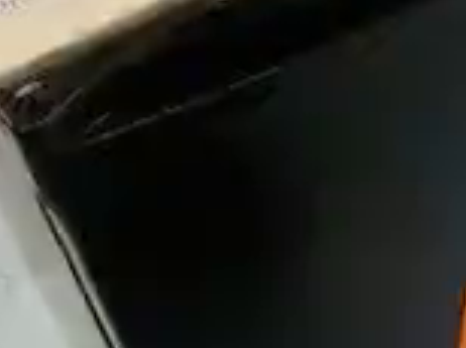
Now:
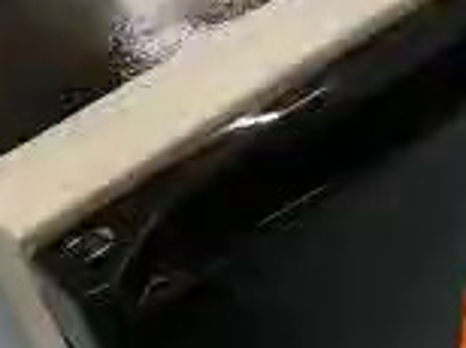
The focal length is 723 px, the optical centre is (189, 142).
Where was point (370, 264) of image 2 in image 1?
[313, 140]
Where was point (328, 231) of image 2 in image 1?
[268, 103]
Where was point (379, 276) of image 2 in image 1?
[323, 152]
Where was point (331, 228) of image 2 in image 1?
[271, 100]
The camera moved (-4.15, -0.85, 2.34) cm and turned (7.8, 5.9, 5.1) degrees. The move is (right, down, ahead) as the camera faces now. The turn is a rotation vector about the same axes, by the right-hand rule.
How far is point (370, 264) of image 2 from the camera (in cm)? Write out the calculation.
Same point in image 1: (313, 140)
Lens distortion: small
Without the rotation = (313, 140) rotated by (-7.8, -5.9, -5.1) degrees = (242, 231)
Parallax in x = 242 - 370 = -128 px
Pixels from centre = 242 - 189 = 53 px
Depth = (focal length × move right - pixels from centre × move ahead) / parallax = (723 × (-4.15) - 53 × 2.34) / (-128) = (-3000.45 - 124.02) / (-128) = -3124.47 / (-128) = 24.4 cm
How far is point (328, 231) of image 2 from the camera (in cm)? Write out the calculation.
Same point in image 1: (268, 103)
Lens distortion: small
Without the rotation = (268, 103) rotated by (-7.8, -5.9, -5.1) degrees = (194, 198)
Parallax in x = 194 - 328 = -134 px
Pixels from centre = 194 - 189 = 5 px
Depth = (focal length × move right - pixels from centre × move ahead) / parallax = (723 × (-4.15) - 5 × 2.34) / (-134) = (-3000.45 - 11.7) / (-134) = -3012.15 / (-134) = 22.5 cm
